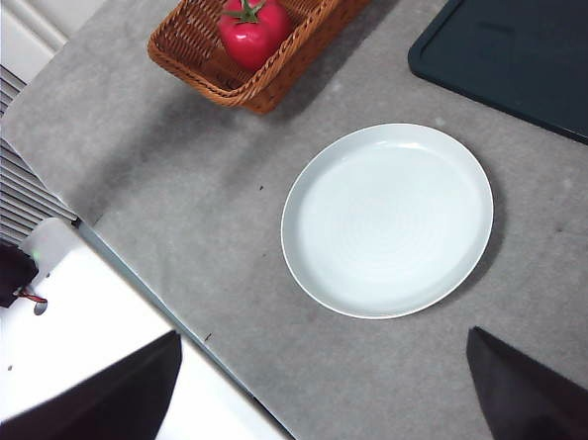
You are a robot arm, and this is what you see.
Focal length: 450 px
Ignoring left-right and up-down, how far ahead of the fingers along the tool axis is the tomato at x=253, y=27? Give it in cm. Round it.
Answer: 40 centimeters
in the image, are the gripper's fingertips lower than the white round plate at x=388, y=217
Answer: yes
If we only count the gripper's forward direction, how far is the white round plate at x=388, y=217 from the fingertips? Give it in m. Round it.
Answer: 0.27 meters
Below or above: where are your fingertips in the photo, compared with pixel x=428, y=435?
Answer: above
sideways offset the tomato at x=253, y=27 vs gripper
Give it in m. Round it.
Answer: 0.07 meters left
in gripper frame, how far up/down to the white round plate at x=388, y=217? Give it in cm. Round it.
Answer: 6 centimeters down
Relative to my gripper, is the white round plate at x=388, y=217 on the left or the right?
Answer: right
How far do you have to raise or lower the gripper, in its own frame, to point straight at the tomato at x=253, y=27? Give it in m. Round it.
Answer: 0.11 meters up
